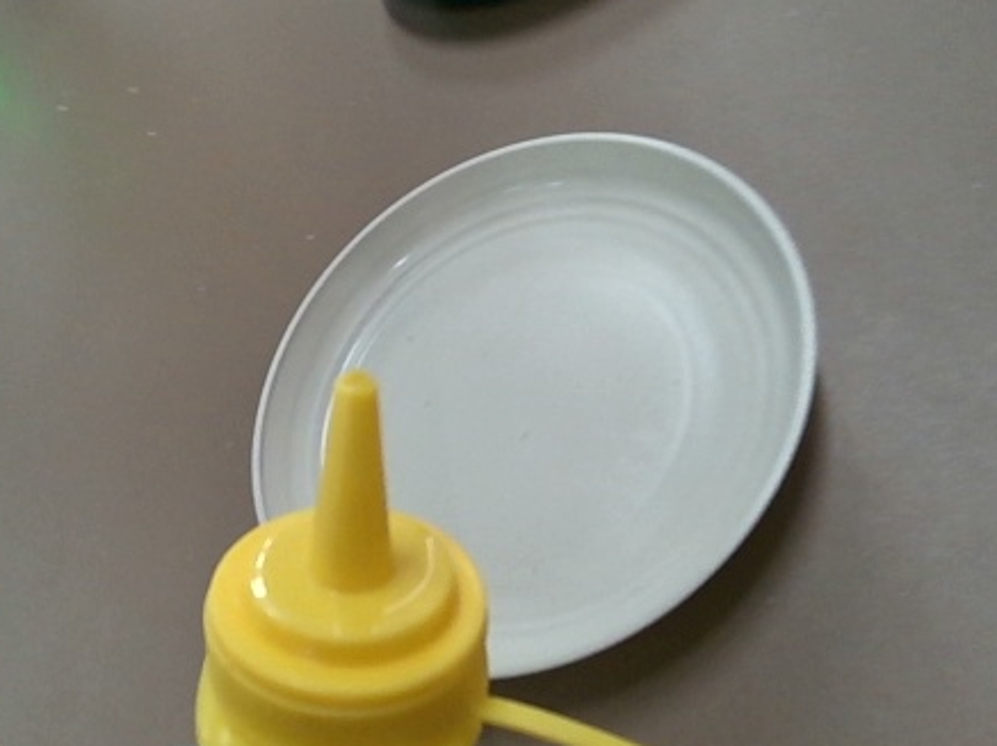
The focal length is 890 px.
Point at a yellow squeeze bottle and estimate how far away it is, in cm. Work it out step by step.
Location: (343, 687)
Endpoints: (206, 658), (484, 658)
Span in the image = 484 - 206 = 278 px
True span ≈ 3.6 cm
Distance = focal length * true span / span in the image = 890 * 3.6 / 278 = 11.5 cm
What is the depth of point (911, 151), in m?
0.283
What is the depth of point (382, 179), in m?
0.409
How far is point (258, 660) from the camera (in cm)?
10.8
